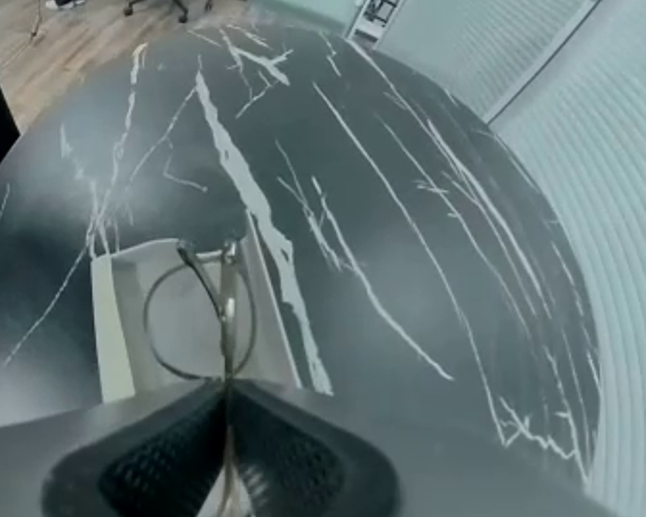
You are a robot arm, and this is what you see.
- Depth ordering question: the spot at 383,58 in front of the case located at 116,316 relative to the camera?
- No
